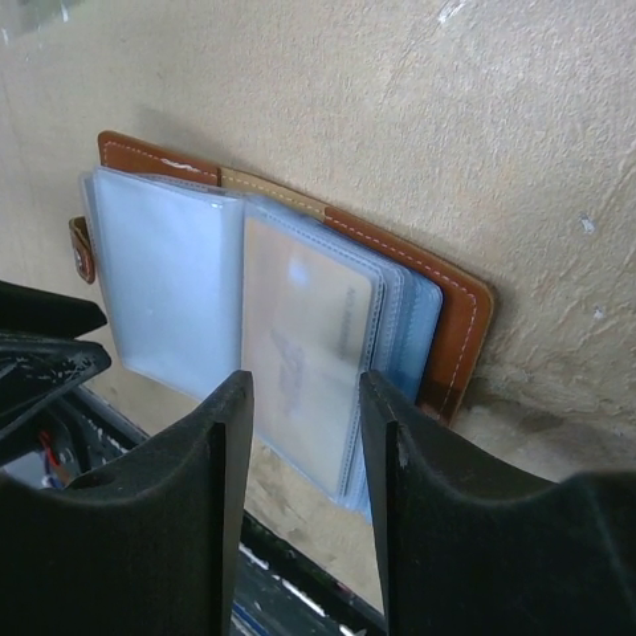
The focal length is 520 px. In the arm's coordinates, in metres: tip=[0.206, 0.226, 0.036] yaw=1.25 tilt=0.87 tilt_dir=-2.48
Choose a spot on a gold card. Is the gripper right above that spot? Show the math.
Gold card: at (306, 301)
Where the gripper would land: (334, 365)
Gap right in the picture ≈ -0.011 m
Gap up in the picture ≈ 0.017 m
Picture right, in the arm's axes = (cos(yaw), sin(yaw)) = (cos(1.25), sin(1.25)) = (0.315, 0.949)
Picture up, in the arm's axes = (-sin(yaw), cos(yaw)) = (-0.949, 0.315)
Move = gap right · picture right + gap up · picture up = -0.011 · (0.315, 0.949) + 0.017 · (-0.949, 0.315) = (-0.020, -0.005) m
Goal = tip + move = (0.206, 0.226) + (-0.020, -0.005) = (0.186, 0.221) m
Distance to move = √((-0.020)² + (-0.005)²) = 0.021 m
Lined up (within 0.02 m)? 0.021 ≥ 0.02, so no
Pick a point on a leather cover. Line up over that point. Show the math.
Leather cover: at (468, 305)
Where the gripper would land: (334, 365)
Gap right in the picture ≈ 0.035 m
Gap up in the picture ≈ 0.027 m
Picture right, in the arm's axes = (cos(yaw), sin(yaw)) = (cos(1.25), sin(1.25)) = (0.315, 0.949)
Picture up, in the arm's axes = (-sin(yaw), cos(yaw)) = (-0.949, 0.315)
Move = gap right · picture right + gap up · picture up = 0.035 · (0.315, 0.949) + 0.027 · (-0.949, 0.315) = (-0.015, 0.042) m
Goal = tip + move = (0.206, 0.226) + (-0.015, 0.042) = (0.191, 0.268) m
Distance to move = √((-0.015)² + 0.042²) = 0.045 m
Lined up before moving (within 0.02 m)? 0.045 ≥ 0.02, so no
